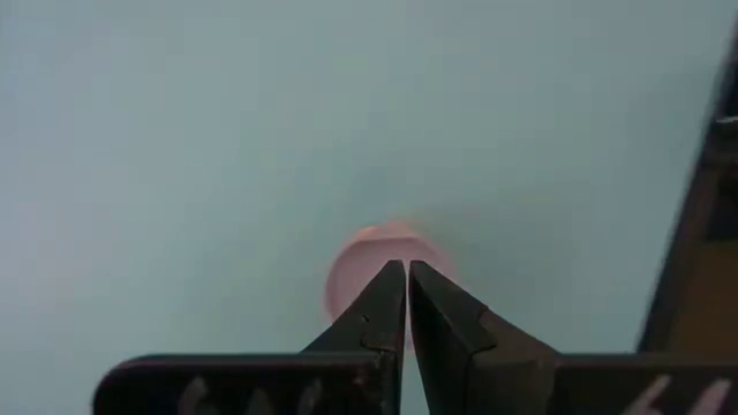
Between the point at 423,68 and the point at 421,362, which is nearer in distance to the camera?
the point at 421,362

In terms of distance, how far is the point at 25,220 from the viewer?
0.222 metres

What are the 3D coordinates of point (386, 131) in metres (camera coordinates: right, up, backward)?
(0.009, 0.047, -0.222)

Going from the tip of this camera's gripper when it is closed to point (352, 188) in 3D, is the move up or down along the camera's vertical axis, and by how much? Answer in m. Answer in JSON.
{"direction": "up", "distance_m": 0.033}

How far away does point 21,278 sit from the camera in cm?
22.3

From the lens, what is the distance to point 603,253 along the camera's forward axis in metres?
0.229

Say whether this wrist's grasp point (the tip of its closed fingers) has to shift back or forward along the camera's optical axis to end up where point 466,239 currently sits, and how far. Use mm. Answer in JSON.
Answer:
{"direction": "forward", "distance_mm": 117}

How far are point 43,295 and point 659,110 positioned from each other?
0.391 meters

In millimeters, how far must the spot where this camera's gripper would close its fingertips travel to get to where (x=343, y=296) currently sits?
125

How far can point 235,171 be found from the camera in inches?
8.73

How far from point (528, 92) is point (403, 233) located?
11.3cm

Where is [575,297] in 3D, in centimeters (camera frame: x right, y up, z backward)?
(12.6, -5.4, -23.1)

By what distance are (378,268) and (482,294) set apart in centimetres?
6.6

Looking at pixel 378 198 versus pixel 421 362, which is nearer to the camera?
pixel 421 362

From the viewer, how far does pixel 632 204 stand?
0.228 meters

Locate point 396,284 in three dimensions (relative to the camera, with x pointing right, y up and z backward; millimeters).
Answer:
(5, -17, -87)

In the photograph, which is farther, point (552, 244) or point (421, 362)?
point (552, 244)

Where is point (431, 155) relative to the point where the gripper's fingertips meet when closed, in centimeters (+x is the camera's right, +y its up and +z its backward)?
(2.5, 5.3, -11.4)

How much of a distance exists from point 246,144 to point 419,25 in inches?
4.89

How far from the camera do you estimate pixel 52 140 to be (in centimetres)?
22.0

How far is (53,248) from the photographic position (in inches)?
8.76

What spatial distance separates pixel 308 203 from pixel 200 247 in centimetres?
7.0

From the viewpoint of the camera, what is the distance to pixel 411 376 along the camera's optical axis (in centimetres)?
23.0

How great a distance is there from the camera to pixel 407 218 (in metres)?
0.225

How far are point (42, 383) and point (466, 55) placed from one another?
0.325m
